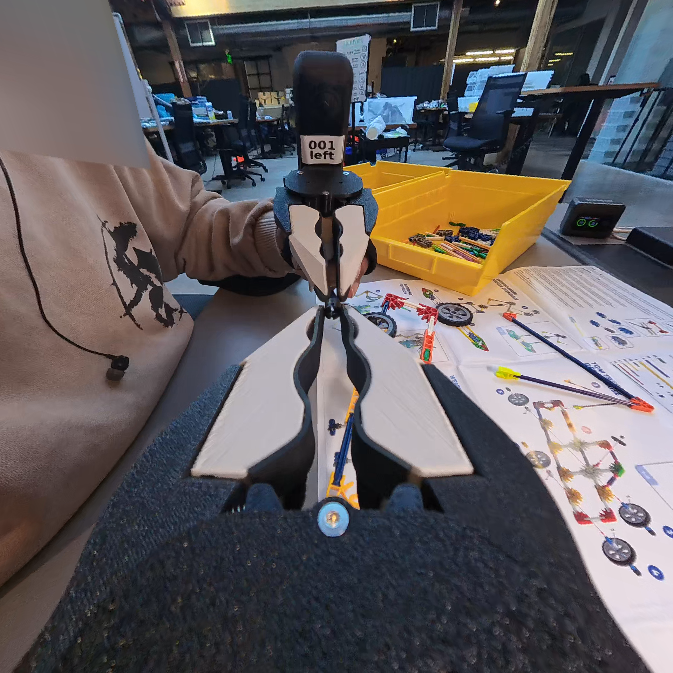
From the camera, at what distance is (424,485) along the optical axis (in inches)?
2.43

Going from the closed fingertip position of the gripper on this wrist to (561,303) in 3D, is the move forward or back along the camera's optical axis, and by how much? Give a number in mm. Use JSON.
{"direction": "forward", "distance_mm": 209}

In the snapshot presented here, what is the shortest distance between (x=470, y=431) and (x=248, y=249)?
0.353 metres

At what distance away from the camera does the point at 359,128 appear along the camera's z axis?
2.412 m

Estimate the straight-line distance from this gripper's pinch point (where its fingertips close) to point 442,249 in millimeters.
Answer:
417

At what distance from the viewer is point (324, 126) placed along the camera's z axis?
23.5 centimetres

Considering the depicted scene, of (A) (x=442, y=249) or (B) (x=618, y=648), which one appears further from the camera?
(A) (x=442, y=249)

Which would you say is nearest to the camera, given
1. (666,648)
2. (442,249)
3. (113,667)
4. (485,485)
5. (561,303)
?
(113,667)

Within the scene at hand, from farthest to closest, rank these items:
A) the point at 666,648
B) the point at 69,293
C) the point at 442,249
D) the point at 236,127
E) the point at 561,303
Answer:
1. the point at 236,127
2. the point at 442,249
3. the point at 561,303
4. the point at 69,293
5. the point at 666,648

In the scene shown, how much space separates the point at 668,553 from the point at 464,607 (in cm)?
23.0

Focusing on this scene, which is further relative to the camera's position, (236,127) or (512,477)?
(236,127)

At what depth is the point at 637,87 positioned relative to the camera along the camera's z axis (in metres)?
2.197

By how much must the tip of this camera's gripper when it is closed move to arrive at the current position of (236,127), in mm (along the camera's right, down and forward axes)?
(-1453, -3016, 3933)

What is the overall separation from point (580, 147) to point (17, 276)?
3.754 meters

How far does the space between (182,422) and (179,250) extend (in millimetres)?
394

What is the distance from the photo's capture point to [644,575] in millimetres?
157

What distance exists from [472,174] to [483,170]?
4265mm

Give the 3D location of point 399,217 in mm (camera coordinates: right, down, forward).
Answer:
(113, -216, 511)

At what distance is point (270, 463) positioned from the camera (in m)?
0.065

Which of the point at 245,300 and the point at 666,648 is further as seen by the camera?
the point at 245,300

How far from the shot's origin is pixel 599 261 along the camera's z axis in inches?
17.98

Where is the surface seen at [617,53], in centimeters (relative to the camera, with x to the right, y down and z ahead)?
(420.1, -423.7, 422.2)

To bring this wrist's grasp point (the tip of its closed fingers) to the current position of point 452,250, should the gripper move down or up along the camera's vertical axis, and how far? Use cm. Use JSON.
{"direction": "up", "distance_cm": 13.5}

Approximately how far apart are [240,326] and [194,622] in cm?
34.1

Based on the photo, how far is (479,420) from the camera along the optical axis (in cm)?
7.6

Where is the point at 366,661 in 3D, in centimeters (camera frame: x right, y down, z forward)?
(0.4, 4.3, 3.7)

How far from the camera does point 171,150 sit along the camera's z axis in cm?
321.2
